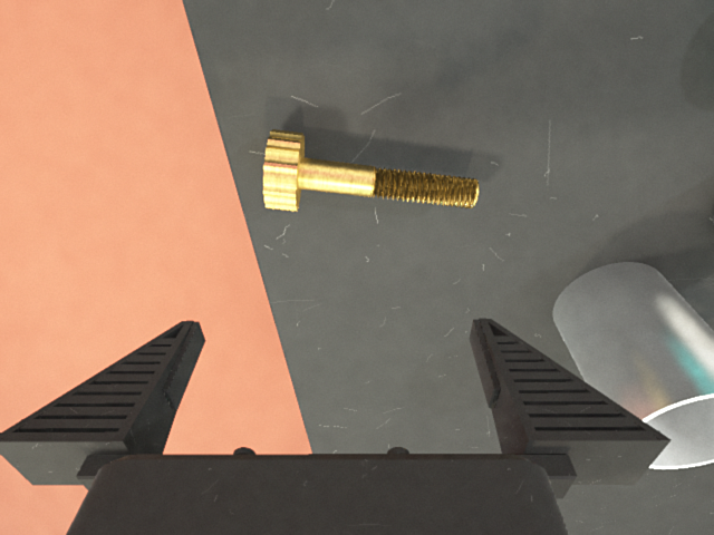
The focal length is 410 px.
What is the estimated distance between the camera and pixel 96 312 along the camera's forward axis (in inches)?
44.97

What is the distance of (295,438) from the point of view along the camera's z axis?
61.06 inches

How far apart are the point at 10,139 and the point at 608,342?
1.087 metres

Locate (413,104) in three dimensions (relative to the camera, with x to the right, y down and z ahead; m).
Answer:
(0.028, -0.081, 0.202)

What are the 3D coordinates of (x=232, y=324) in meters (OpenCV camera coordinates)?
(-0.355, 0.164, 1.170)

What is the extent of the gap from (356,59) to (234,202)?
78.6 centimetres

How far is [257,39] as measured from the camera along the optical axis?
0.185 meters

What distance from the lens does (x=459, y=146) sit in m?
0.216

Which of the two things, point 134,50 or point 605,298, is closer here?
point 605,298

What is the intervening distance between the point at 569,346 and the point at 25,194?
1113 millimetres

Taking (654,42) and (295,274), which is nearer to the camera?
(654,42)

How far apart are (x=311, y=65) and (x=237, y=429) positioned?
5.092ft

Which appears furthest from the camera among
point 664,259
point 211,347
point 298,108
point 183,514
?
point 211,347

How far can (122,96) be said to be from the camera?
0.784 metres

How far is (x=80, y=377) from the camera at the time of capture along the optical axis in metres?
1.324

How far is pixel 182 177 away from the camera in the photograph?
34.96 inches

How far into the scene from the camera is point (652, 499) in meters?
0.478
